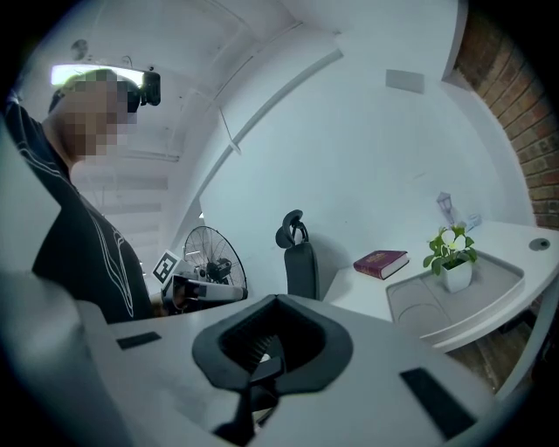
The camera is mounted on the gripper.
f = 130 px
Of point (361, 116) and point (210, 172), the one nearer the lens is point (361, 116).
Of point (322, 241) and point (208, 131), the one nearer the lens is point (322, 241).
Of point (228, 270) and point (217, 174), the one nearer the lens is point (228, 270).
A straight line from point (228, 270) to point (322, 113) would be 53.8 inches long.
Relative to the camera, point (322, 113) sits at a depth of 26.8 inches.
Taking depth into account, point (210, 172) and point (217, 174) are 4.3 inches apart.
